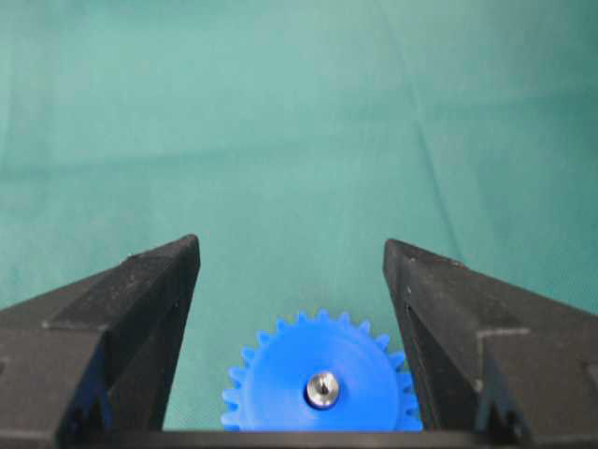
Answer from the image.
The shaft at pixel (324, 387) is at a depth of 22.6cm.
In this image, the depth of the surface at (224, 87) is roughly 36.9cm.
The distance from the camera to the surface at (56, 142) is 35.3cm.
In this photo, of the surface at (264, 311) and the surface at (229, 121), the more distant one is the surface at (229, 121).
